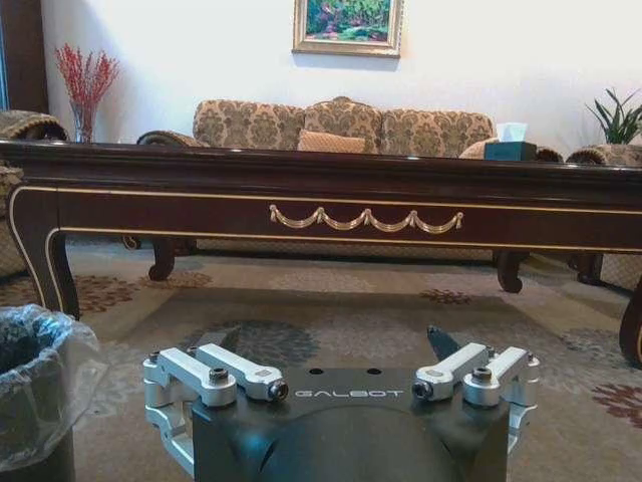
1. I want to know how far pixel 119,281 is from the camera. A rough figure will do.
1614 mm.
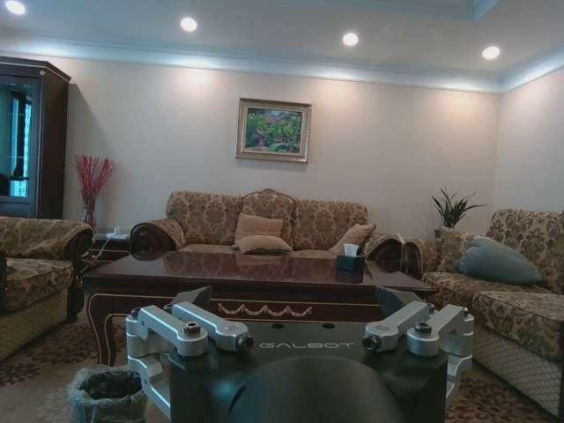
2. I want to know how far pixel 433,129 is from the camera. A rough figure will do.
3921 mm.
